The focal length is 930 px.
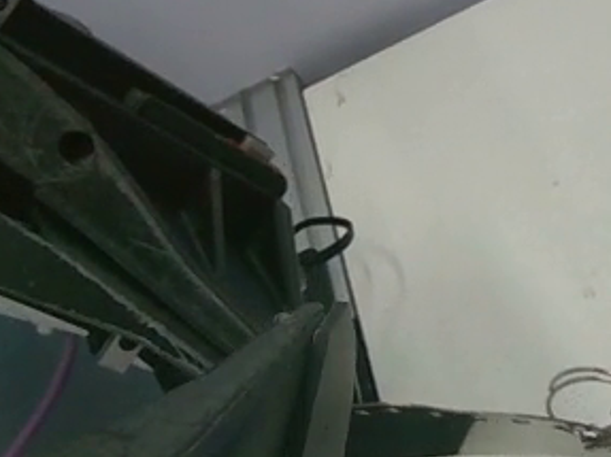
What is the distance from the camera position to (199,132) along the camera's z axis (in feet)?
0.87

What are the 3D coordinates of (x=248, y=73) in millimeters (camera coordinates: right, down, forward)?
(-41, -123, 755)

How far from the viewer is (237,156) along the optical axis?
0.27 m

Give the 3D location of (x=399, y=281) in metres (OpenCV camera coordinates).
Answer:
(0.061, 0.034, 0.596)

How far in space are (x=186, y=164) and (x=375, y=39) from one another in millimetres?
513

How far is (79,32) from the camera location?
0.26 meters

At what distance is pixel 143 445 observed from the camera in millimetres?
95

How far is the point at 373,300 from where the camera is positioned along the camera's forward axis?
598mm

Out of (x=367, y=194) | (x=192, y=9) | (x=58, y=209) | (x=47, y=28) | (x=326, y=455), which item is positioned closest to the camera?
(x=326, y=455)

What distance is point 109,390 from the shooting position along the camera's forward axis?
0.66 m

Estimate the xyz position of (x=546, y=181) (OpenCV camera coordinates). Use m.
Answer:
(0.155, -0.030, 0.581)

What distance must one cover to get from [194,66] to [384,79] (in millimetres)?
146

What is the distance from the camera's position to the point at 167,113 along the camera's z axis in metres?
0.26

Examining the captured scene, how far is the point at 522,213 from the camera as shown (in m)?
0.58

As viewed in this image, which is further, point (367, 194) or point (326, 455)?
point (367, 194)

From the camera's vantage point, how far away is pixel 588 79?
61.1cm

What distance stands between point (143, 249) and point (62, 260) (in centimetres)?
2.0

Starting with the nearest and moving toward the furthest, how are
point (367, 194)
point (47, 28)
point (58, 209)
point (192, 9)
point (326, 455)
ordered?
point (326, 455) < point (58, 209) < point (47, 28) < point (367, 194) < point (192, 9)

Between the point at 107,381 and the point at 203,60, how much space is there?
249mm

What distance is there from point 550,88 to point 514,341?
0.20 metres

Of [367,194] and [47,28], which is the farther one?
[367,194]

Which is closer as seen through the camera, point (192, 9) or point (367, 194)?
point (367, 194)

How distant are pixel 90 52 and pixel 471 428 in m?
0.14
